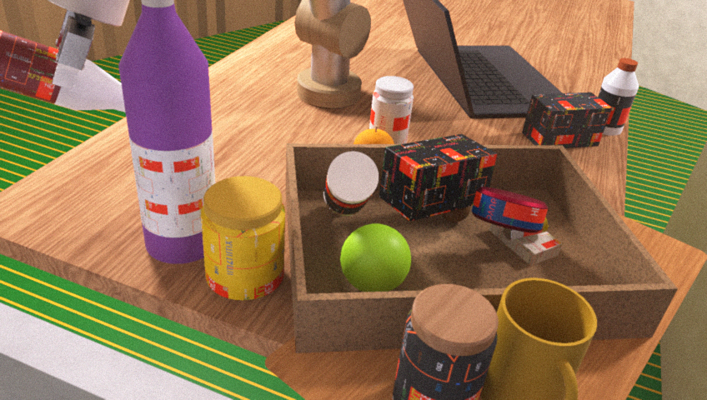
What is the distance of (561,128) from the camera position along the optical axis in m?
1.005

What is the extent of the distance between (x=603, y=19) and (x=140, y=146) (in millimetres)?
1446

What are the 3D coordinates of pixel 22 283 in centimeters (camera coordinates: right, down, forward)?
(-99.3, 25.2, 181.6)

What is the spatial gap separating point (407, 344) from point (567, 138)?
2.086 ft

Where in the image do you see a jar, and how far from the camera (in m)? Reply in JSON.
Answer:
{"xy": [243, 237], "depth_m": 0.618}

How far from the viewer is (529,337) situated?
1.684ft

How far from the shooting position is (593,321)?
0.535 m

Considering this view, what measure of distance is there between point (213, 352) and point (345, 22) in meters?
1.043

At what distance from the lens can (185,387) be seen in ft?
0.763

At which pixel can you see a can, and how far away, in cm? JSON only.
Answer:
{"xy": [509, 210], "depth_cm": 68.4}

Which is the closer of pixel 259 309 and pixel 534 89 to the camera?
pixel 259 309

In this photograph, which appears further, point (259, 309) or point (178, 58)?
point (259, 309)

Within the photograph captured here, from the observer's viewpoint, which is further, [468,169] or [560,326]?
[468,169]

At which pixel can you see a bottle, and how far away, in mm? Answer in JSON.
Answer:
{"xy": [168, 131], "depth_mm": 616}

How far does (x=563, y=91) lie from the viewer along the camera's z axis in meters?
1.234

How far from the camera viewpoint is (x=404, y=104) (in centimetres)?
91.2

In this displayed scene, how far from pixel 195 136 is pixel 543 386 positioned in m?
0.419

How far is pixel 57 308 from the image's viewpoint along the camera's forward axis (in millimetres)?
1746

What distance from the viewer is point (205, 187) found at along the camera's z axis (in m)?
0.681

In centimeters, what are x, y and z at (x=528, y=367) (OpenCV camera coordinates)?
(15.3, 14.7, 53.0)
